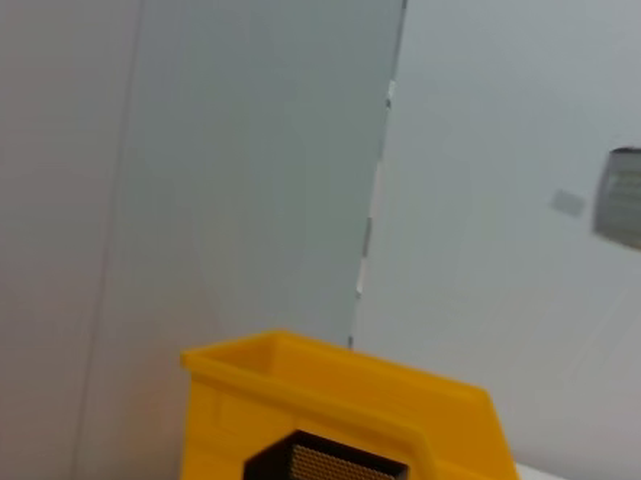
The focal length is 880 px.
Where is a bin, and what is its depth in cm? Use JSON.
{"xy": [313, 411], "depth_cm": 57.2}
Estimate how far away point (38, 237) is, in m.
0.569
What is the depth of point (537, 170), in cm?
89.0
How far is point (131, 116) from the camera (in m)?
0.622
